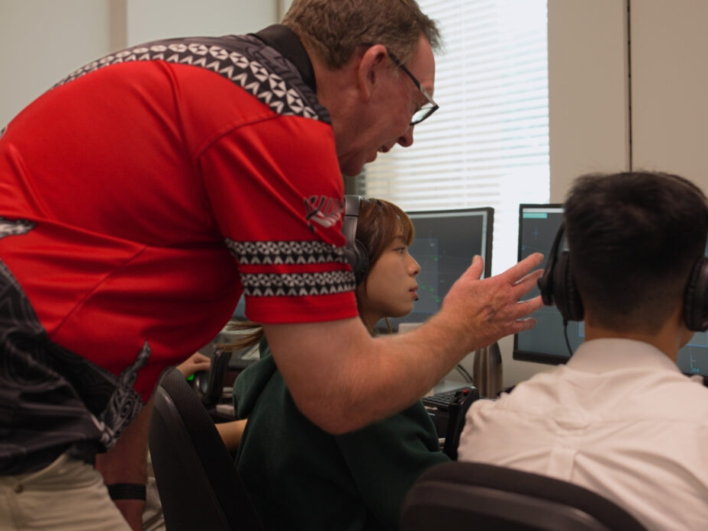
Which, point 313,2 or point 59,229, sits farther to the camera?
point 313,2

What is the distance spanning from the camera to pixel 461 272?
2.26 m

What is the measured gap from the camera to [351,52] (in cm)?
103

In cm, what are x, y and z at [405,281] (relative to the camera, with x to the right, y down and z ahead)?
(12, 4, 164)

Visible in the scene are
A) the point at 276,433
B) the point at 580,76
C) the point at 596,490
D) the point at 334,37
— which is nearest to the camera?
the point at 596,490

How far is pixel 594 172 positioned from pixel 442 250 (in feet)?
4.37

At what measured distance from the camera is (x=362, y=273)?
56.3 inches

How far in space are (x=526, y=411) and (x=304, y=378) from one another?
0.28 metres

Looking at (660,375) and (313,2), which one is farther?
(313,2)

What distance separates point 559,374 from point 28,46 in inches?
94.3

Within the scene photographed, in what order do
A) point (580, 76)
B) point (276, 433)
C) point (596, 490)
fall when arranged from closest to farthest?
point (596, 490) < point (276, 433) < point (580, 76)

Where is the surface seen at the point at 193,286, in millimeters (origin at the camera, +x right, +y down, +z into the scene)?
(-212, 28, 931)

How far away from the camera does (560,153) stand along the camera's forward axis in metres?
2.36

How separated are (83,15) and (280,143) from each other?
2.23m

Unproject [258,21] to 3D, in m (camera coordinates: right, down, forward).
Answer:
(-0.45, -1.14, 3.29)

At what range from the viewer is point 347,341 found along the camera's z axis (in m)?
0.89

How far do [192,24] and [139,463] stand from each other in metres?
2.25

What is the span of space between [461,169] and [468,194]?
0.11 metres

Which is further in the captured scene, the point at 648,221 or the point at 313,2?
the point at 313,2

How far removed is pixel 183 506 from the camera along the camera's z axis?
118 centimetres

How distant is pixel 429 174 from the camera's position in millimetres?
2973

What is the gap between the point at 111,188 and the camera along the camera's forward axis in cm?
86

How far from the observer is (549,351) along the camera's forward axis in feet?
6.40
